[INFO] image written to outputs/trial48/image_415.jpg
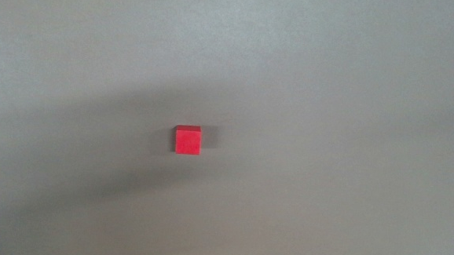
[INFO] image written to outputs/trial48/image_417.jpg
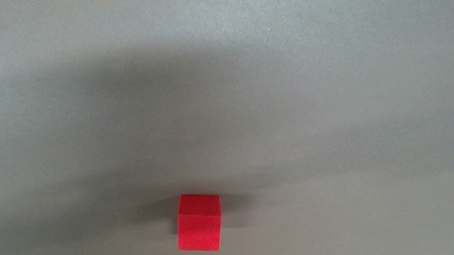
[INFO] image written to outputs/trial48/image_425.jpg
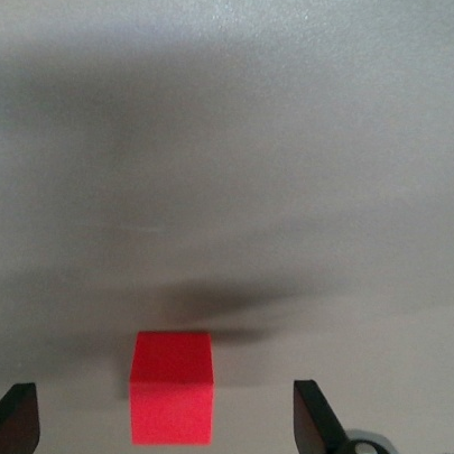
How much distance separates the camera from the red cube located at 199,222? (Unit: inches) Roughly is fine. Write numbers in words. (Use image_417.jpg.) Ten inches
